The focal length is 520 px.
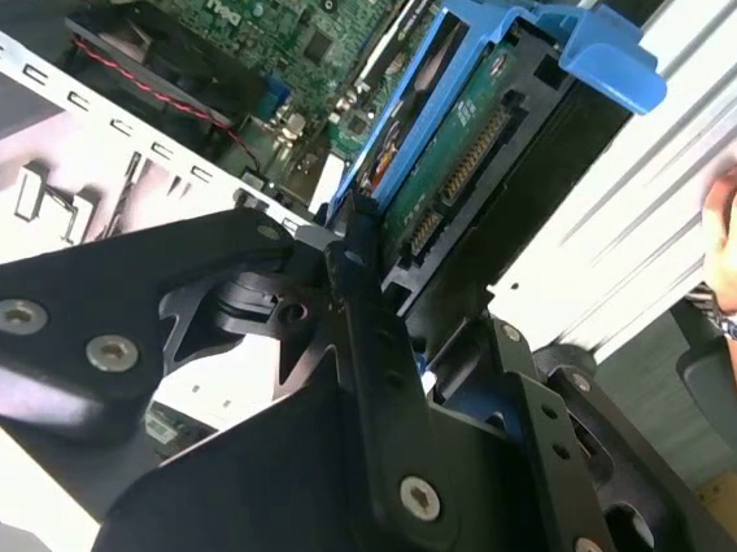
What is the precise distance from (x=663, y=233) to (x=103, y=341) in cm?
49.7

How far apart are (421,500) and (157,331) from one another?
0.142 ft

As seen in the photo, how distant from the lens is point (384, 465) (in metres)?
0.065

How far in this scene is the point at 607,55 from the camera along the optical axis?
0.094 metres

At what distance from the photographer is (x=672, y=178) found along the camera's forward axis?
0.432 metres

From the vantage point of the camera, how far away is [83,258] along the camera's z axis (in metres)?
0.079

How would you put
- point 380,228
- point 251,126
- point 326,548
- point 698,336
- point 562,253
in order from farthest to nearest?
1. point 698,336
2. point 562,253
3. point 251,126
4. point 380,228
5. point 326,548

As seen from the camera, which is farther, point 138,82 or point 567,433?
point 138,82

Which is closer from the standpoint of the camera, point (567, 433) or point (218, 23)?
point (567, 433)

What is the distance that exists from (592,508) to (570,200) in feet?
1.354

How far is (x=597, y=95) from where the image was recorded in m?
0.103

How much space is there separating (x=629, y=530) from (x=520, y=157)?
0.249 ft

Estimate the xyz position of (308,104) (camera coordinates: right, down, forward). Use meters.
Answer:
(-0.047, -0.133, 0.399)

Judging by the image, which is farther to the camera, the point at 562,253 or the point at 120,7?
the point at 562,253

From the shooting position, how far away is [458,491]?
75 millimetres

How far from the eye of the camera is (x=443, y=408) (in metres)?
0.090

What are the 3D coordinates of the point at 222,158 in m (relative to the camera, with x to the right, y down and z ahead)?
(-0.078, -0.063, 0.276)

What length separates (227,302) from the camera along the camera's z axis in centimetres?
10.4

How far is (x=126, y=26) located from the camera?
0.289 m

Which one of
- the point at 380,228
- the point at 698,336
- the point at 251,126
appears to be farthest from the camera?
the point at 698,336

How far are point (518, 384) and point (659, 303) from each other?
0.475 m

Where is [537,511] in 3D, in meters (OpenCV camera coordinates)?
(0.024, 0.033, 0.072)

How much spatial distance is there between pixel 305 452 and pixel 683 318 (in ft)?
2.816
